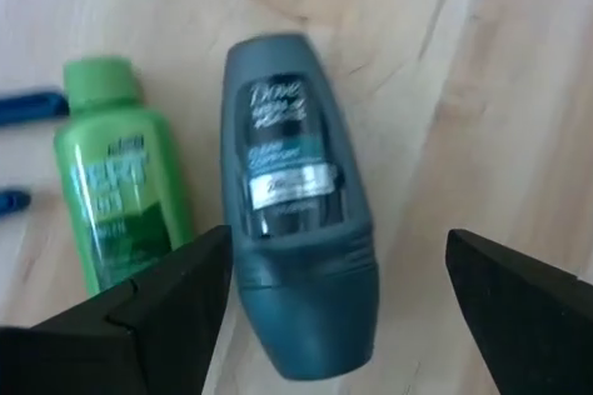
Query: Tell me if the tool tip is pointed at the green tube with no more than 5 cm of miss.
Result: No
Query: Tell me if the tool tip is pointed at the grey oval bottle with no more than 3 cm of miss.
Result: Yes
